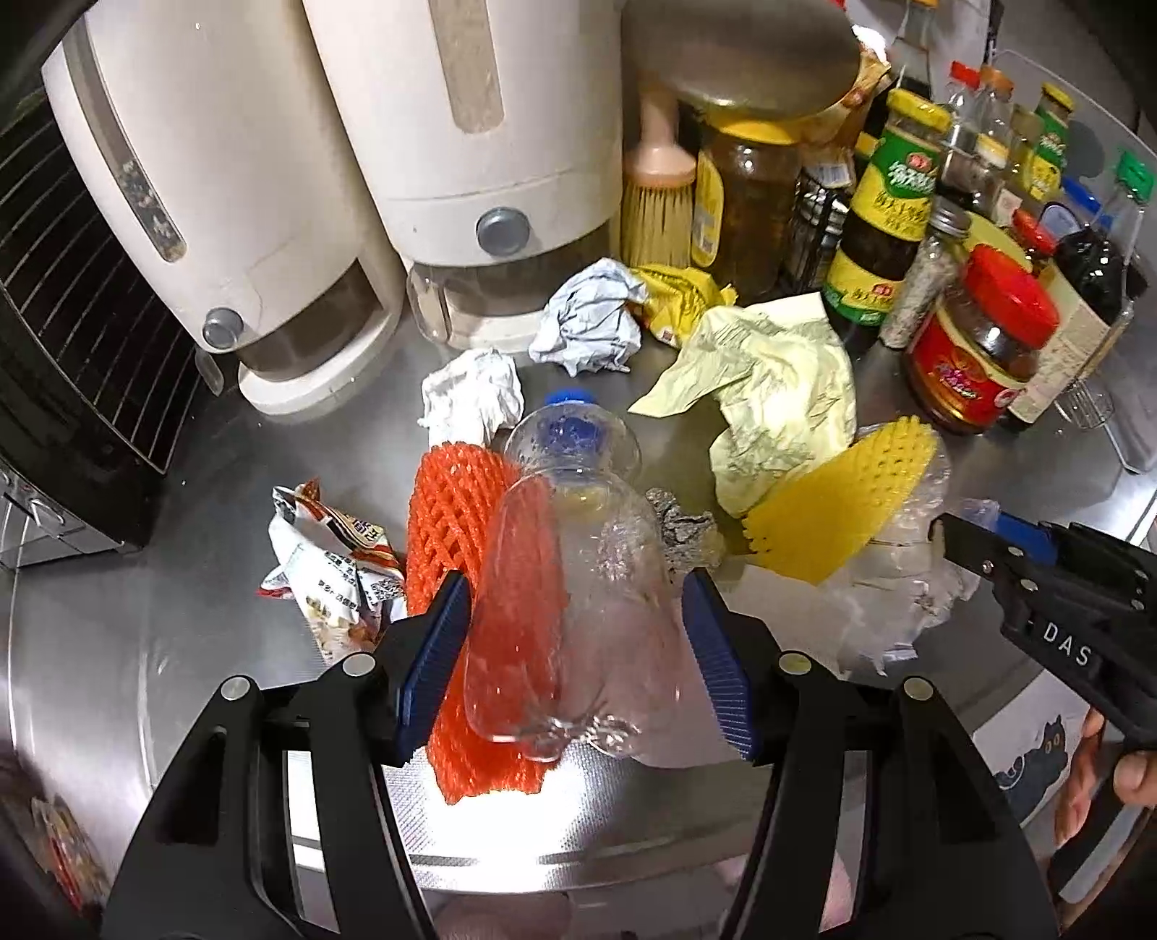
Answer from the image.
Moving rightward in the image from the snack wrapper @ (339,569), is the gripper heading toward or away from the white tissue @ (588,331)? Toward.
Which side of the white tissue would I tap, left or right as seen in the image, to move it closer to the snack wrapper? Right.
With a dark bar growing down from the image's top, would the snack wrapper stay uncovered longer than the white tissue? Yes.
